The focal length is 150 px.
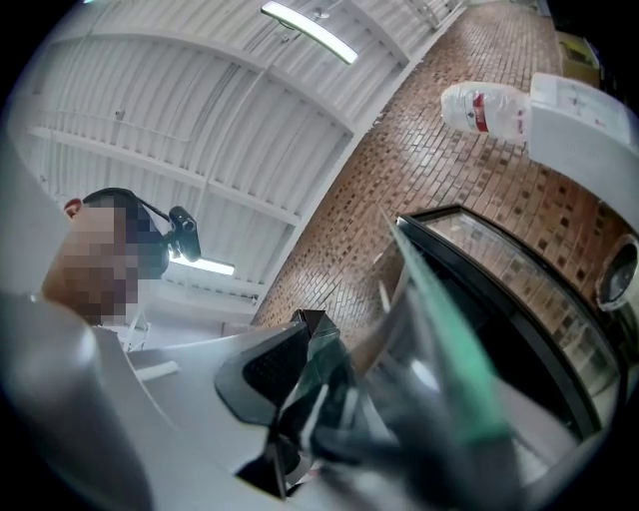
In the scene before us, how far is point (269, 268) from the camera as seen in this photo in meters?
2.712

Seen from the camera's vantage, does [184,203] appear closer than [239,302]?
Yes

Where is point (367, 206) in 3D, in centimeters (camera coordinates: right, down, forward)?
(38.9, -36.9, 117.1)

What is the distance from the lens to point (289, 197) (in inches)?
82.93

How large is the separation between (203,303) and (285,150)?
285.8cm

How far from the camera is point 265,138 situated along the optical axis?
5.073 feet

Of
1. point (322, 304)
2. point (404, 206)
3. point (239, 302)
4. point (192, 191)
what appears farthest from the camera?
point (239, 302)

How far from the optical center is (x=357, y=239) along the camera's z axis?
1167mm

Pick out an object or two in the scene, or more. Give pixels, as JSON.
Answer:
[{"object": "fridge", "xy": [518, 290]}, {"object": "glass shelf", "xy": [450, 328]}]

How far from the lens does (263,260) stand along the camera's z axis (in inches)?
101.13

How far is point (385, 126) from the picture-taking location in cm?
122.7

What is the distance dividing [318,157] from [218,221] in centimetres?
168.2

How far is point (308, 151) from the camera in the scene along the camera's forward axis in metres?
1.805

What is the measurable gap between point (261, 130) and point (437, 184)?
1933 millimetres

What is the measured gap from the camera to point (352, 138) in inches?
65.84

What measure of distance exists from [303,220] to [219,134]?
1.545 metres

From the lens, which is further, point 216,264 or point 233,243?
point 233,243

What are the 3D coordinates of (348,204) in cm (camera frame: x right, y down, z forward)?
(27.1, -44.6, 137.2)
